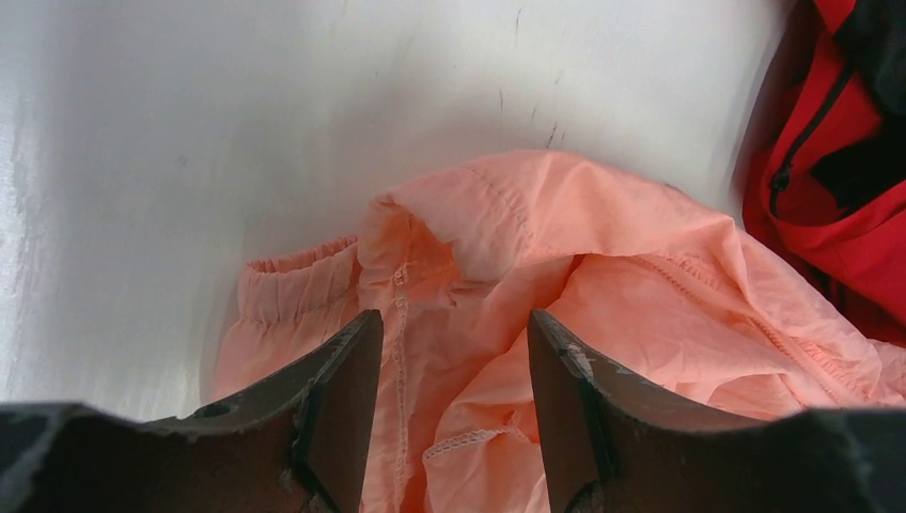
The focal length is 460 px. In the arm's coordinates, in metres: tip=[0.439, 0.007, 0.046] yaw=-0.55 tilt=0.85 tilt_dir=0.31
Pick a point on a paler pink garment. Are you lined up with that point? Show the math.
Paler pink garment: at (527, 230)
Spot straight below the gripper: (435, 305)
Error right in the image ≈ 0.012 m
Error up in the image ≈ 0.031 m
Image right, in the arm's axes = (cos(yaw), sin(yaw)) = (cos(-0.55), sin(-0.55)) = (0.853, -0.523)
Image up, in the arm's axes = (-sin(yaw), cos(yaw)) = (0.523, 0.853)
Move = error right × image right + error up × image up = 0.012 × (0.853, -0.523) + 0.031 × (0.523, 0.853) = (0.026, 0.020) m
New position = tip + move = (0.439, 0.007) + (0.026, 0.020) = (0.465, 0.027) m
Distance to move = √(0.026² + 0.020²) = 0.033 m
Lined up (within 0.02 m)? 0.033 ≥ 0.02, so no
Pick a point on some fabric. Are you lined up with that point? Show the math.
Fabric: at (825, 191)
Spot straight below the gripper: (435, 305)
Error right in the image ≈ 0.314 m
Error up in the image ≈ 0.013 m
Image right, in the arm's axes = (cos(yaw), sin(yaw)) = (cos(-0.55), sin(-0.55)) = (0.853, -0.523)
Image up, in the arm's axes = (-sin(yaw), cos(yaw)) = (0.523, 0.853)
Move = error right × image right + error up × image up = 0.314 × (0.853, -0.523) + 0.013 × (0.523, 0.853) = (0.275, -0.153) m
New position = tip + move = (0.439, 0.007) + (0.275, -0.153) = (0.714, -0.146) m
Distance to move = √(0.275² + (-0.153)²) = 0.315 m
Lined up (within 0.02 m)? 0.315 ≥ 0.02, so no
